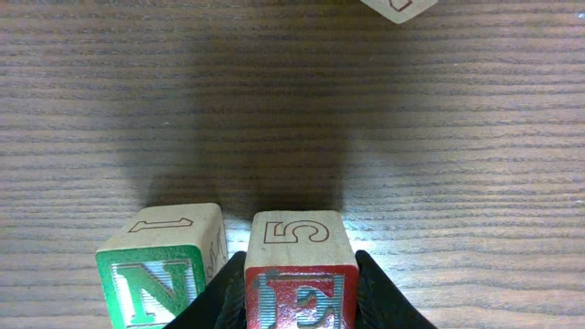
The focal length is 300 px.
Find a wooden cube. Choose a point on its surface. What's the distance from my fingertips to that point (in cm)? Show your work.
Where the fingertips would meet: at (291, 270), depth ≈ 9.5 cm
Wooden cube: at (302, 270), depth ≈ 7.7 cm
Forward = object depth − fingertip depth = 7.7 − 9.5 = -1.8 cm
Right of the fingertips ≈ 0.3 cm
Down from the fingertips ≈ -0.6 cm
Straight-line distance = √(forward² + right² + down²) = √((-1.8)² + 0.3² + (-0.6)²) = 1.9 cm
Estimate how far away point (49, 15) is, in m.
0.092
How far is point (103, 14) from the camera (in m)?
0.092
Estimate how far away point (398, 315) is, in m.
0.060
